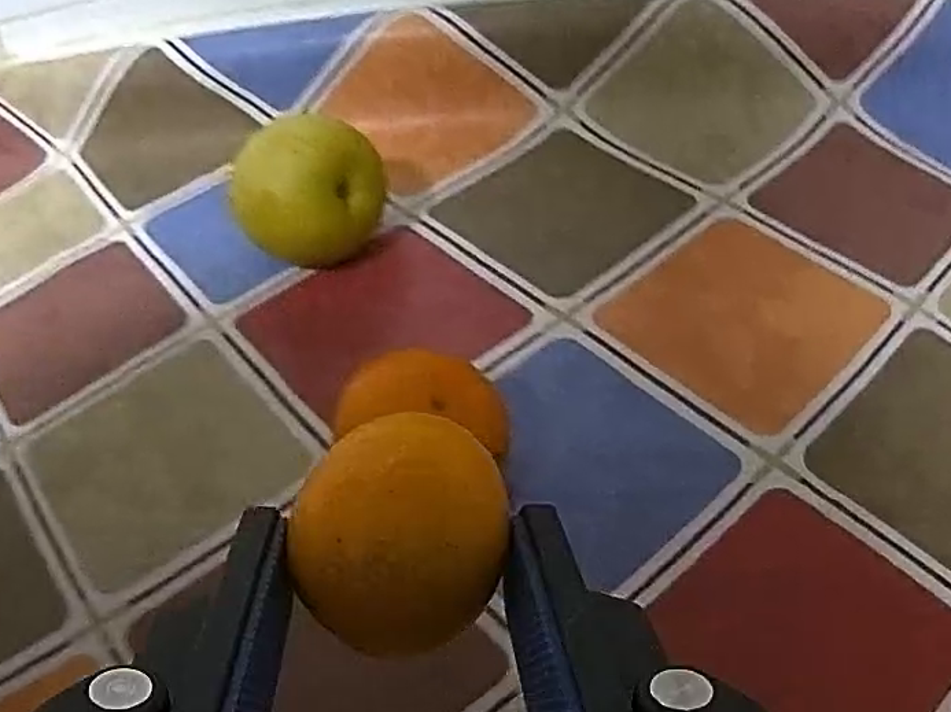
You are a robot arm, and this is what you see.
Q1. Turn the image upside down: which of the green apple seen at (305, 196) or the orange seen at (397, 524) would now appear higher?
A1. the orange

Q2. Moving sideways at a steady speed, the green apple would exit the picture quickest by heading which way, right or left?
A2. left

Q3. Is the claim 'the green apple is not on the left side of the photo' correct?
A3. no

Q4. If you read the image row by row starting at the bottom edge, which of the green apple or the orange seen at (397, 524) comes up first?
A4. the orange

Q5. Suppose a depth sensor's output is colored so far things are bright and near things are dark. Which of the orange seen at (397, 524) or the green apple shows up darker?
A5. the orange

Q6. At a constant speed, which of the orange seen at (397, 524) or the green apple would the camera reach later if heading straight for it?
A6. the green apple

